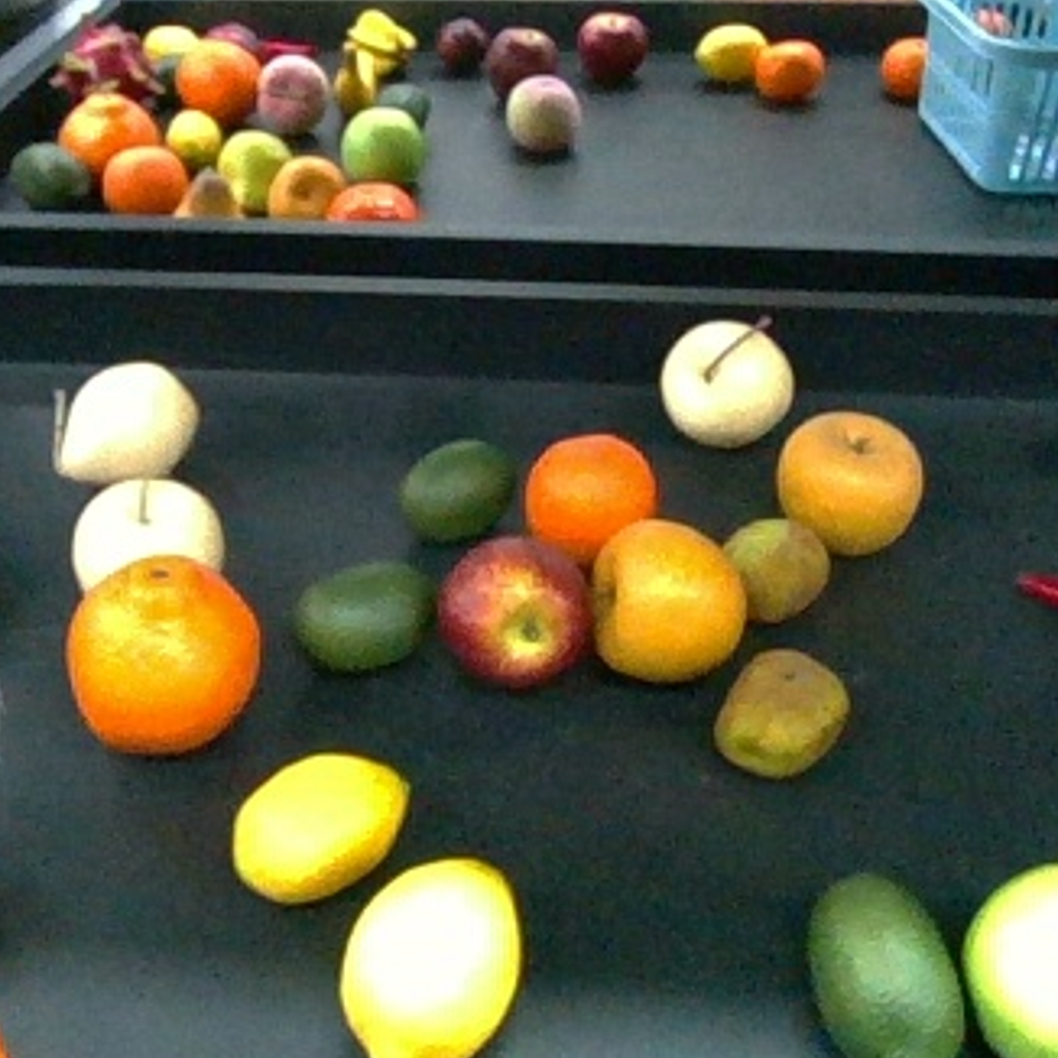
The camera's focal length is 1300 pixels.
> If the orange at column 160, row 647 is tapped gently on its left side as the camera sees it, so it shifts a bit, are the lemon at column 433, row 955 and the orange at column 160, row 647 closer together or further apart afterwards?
closer together
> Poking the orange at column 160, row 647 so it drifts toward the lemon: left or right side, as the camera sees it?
left
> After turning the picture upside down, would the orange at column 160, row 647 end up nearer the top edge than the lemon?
no
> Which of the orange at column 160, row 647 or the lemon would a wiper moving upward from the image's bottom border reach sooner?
the lemon
